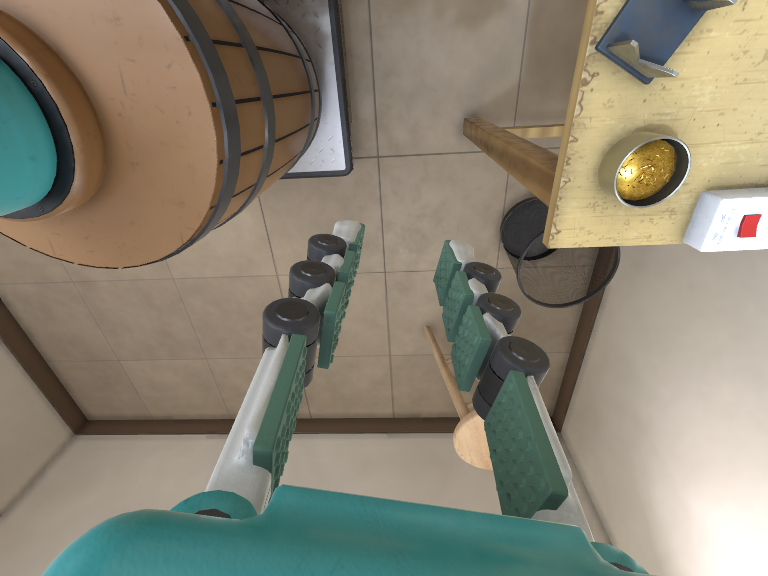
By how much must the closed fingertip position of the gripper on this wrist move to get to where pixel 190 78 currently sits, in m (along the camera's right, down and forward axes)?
(-0.195, -0.197, 0.192)

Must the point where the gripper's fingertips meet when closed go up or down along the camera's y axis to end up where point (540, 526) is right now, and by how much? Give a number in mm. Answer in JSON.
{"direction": "down", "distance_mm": 40}

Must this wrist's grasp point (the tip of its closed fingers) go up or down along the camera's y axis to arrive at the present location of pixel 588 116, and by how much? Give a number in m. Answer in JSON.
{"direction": "up", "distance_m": 0.153}

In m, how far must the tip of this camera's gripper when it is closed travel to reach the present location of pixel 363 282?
1.16

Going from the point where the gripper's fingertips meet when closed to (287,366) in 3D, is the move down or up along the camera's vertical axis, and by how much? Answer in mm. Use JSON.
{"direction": "down", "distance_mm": 24}

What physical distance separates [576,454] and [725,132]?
4.775 feet

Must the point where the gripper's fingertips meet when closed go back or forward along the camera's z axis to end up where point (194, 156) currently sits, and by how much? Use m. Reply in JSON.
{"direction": "forward", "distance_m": 0.229}

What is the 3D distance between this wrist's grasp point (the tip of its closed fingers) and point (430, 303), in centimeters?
120.7

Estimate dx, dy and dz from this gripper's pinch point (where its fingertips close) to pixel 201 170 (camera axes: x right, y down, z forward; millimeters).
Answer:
(-208, -122, 237)

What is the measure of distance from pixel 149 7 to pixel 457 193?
0.93 meters

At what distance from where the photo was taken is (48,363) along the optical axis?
1.58 m

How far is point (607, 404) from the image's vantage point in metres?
1.20

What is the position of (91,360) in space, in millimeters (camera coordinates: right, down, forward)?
(-1296, 321, 1557)

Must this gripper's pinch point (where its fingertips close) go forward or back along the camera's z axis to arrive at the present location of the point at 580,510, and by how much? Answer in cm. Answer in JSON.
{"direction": "back", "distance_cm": 8.1}

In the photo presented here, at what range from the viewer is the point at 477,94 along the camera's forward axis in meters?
0.98

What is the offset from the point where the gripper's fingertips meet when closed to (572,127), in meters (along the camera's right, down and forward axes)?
(0.172, -0.145, 0.184)

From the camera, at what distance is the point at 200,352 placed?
1.51 meters

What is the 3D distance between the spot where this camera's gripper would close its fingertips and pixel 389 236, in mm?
1073

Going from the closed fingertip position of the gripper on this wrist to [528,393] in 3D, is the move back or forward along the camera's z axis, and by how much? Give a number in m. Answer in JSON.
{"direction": "back", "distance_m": 0.065}

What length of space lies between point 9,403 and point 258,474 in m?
2.08
